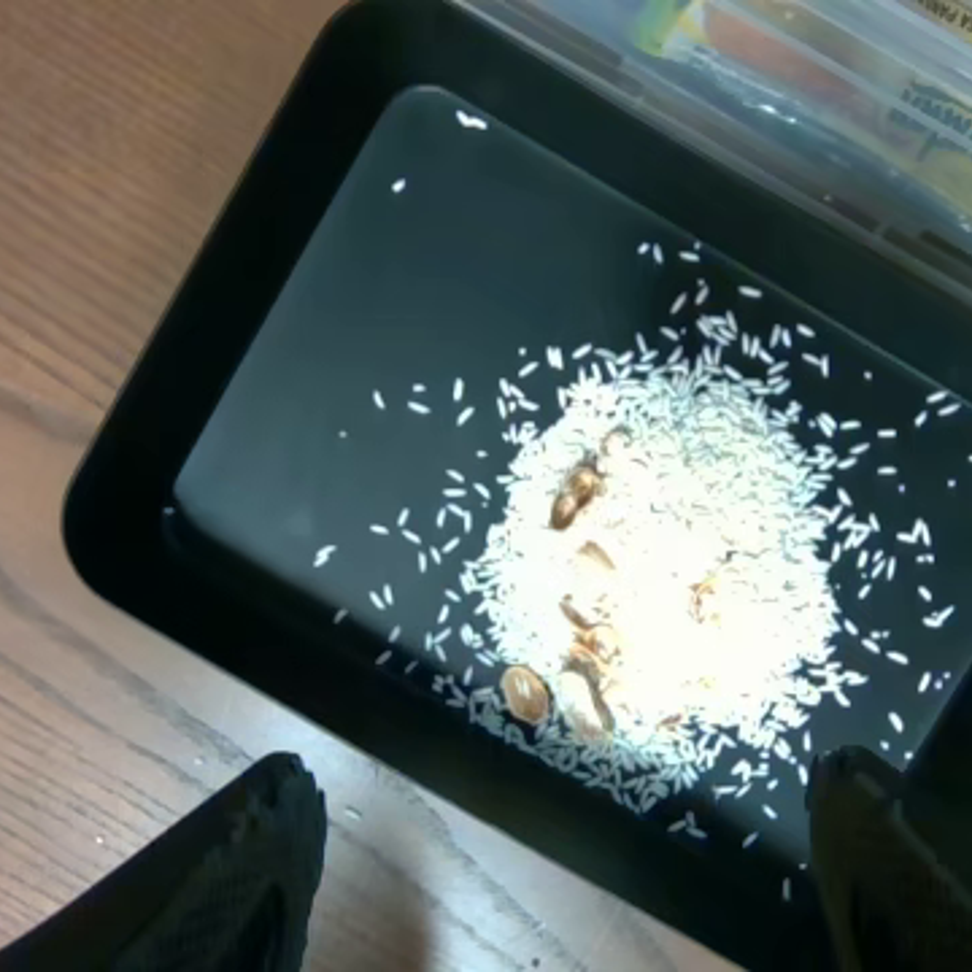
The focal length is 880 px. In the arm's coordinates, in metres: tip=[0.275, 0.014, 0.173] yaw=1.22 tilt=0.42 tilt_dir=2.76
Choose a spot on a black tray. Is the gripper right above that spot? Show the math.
Black tray: pixel (252, 460)
Going straight down, the gripper lands at: (543, 574)
Error right in the picture ≈ -0.092 m
Error up in the picture ≈ 0.034 m
Picture right, in the arm's axes = (cos(yaw), sin(yaw)) = (cos(1.22), sin(1.22)) = (0.344, 0.939)
Picture up, in the arm's axes = (-sin(yaw), cos(yaw)) = (-0.939, 0.344)
Move = error right × picture right + error up × picture up = -0.092 × (0.344, 0.939) + 0.034 × (-0.939, 0.344) = (-0.064, -0.075) m
Target = tip + move = (0.275, 0.014) + (-0.064, -0.075) = (0.211, -0.061) m
Length of the move = √((-0.064)² + (-0.075)²) = 0.099 m
Lined up (within 0.02 m)? 0.099 ≥ 0.02, so no
